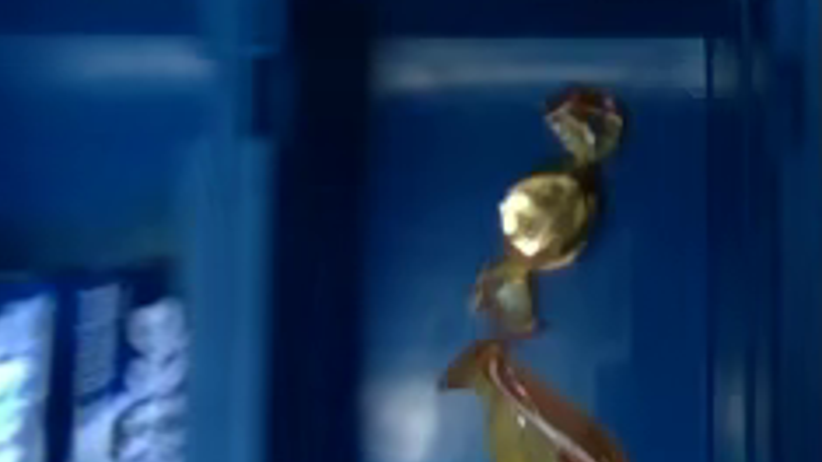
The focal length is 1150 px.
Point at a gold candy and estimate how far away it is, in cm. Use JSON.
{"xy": [550, 204], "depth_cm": 25.8}
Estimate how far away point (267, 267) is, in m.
0.189
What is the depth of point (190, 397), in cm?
18.4
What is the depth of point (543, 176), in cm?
26.0
